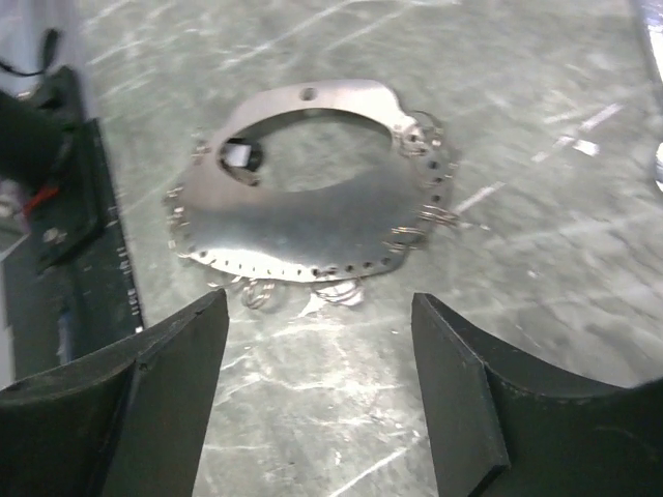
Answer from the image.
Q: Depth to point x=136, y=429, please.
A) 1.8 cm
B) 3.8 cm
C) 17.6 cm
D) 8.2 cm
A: D
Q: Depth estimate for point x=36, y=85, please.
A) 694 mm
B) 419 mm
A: B
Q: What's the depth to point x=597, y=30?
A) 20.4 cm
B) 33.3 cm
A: A
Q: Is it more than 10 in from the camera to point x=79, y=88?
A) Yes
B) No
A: A
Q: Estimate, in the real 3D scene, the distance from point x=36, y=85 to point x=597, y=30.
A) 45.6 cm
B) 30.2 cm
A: A
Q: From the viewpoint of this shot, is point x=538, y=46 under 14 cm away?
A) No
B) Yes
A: A
